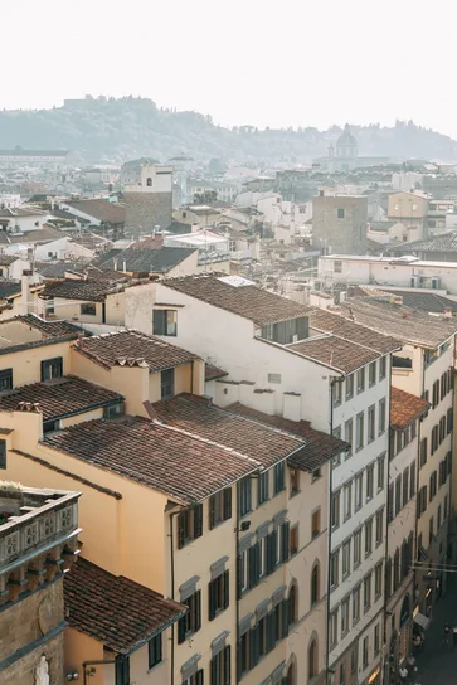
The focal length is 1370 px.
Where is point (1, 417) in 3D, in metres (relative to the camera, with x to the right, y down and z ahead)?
(-4.55, 1.50, 27.54)

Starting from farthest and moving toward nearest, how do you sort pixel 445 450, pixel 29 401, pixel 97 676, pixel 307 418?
1. pixel 445 450
2. pixel 307 418
3. pixel 29 401
4. pixel 97 676

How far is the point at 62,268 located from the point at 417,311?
23.8 metres

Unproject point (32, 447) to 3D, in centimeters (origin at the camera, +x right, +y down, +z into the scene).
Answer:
(-389, 208, 2717)

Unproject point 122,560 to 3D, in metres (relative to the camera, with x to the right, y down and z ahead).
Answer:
(-2.08, 4.29, 26.91)

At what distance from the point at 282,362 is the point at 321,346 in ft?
7.65

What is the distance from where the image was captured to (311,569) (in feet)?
123

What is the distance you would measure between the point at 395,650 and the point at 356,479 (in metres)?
9.88

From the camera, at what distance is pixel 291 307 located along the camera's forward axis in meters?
40.9

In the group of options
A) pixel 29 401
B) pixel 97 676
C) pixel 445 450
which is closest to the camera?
pixel 97 676

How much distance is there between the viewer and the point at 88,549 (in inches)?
1063

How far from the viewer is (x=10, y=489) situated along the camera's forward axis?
2298cm

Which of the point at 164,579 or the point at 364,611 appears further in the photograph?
the point at 364,611

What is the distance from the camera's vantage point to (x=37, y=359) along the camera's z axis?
30.3 metres

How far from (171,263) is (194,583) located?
41508 millimetres

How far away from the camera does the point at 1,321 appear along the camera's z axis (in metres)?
32.6

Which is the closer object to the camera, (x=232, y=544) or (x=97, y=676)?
(x=97, y=676)

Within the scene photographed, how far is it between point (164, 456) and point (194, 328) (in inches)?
421

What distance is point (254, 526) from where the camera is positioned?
32.2 meters

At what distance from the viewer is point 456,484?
60.0m

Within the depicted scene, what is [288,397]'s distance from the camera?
37.8 m

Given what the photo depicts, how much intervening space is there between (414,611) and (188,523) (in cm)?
2597

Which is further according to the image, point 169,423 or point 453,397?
point 453,397
